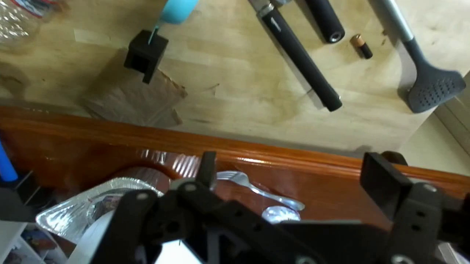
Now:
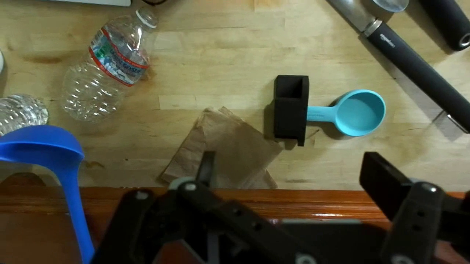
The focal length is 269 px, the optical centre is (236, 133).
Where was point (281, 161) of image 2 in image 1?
[186, 104]
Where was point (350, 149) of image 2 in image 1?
[243, 103]
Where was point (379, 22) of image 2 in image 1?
[272, 6]
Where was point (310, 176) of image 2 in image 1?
[210, 119]
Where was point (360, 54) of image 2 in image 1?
[256, 29]
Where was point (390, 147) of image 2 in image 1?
[273, 107]
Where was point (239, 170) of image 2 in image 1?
[150, 106]
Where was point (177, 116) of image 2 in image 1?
[92, 50]
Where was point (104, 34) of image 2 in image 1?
out of view
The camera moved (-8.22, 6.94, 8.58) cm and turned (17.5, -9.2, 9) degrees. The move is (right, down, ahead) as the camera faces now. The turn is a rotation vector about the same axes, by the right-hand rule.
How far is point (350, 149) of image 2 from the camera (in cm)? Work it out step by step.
Match in image 1: (243, 103)
Lens distortion: small
With the camera's turn undone = (243, 103) rotated by (-17.5, 9.2, -9) degrees = (289, 182)
Disparity in x = 289 - 350 = -61 px
Pixels from centre = 289 - 236 = 53 px
Depth = (focal length * move right - pixels from centre * move ahead) / disparity = (269 * (-8.22) - 53 * 8.58) / (-61) = (-2211.18 - 454.74) / (-61) = -2665.92 / (-61) = 43.7 cm
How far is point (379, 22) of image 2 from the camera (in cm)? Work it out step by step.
Match in image 1: (272, 6)
Lens distortion: small
With the camera's turn undone = (272, 6) rotated by (-17.5, 9.2, -9) degrees = (299, 87)
Disparity in x = 299 - 379 = -80 px
Pixels from centre = 299 - 236 = 63 px
Depth = (focal length * move right - pixels from centre * move ahead) / disparity = (269 * (-8.22) - 63 * 8.58) / (-80) = (-2211.18 - 540.54) / (-80) = -2751.72 / (-80) = 34.4 cm
